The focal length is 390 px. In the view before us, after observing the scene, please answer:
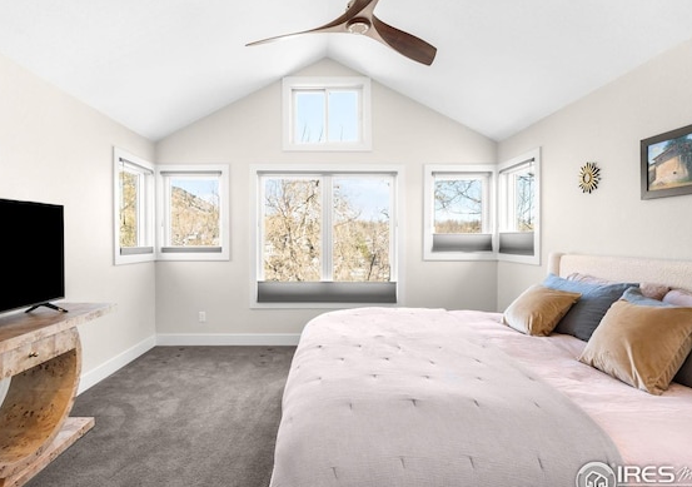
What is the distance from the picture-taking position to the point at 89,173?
10.7ft

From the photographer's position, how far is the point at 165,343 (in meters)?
4.38

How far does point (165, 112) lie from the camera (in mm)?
3946

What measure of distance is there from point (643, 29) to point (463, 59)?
4.35ft

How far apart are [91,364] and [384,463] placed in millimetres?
3132

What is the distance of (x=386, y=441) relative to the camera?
112 centimetres

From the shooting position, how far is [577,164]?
3310mm

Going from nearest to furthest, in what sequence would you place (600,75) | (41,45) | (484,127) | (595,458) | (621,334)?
(595,458)
(621,334)
(41,45)
(600,75)
(484,127)

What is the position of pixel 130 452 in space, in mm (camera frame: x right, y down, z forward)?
(-1218, 1182, 2113)

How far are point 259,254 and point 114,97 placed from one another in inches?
82.7

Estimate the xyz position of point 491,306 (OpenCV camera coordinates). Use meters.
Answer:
(1.68, 0.74, 4.61)

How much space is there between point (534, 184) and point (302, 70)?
9.23ft

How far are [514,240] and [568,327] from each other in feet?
6.72

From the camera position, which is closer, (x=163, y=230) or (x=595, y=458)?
(x=595, y=458)

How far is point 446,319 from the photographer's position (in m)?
2.74

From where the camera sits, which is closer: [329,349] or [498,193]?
[329,349]

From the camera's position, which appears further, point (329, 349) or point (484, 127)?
point (484, 127)

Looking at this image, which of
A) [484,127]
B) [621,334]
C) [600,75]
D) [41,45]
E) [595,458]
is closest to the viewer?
[595,458]

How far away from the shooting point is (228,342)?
14.5ft

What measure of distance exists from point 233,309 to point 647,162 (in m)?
3.94

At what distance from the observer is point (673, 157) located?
2.40 metres

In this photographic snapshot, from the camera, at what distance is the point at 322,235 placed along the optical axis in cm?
463

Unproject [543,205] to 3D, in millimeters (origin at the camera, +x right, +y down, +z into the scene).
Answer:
(1850, -346, 3776)
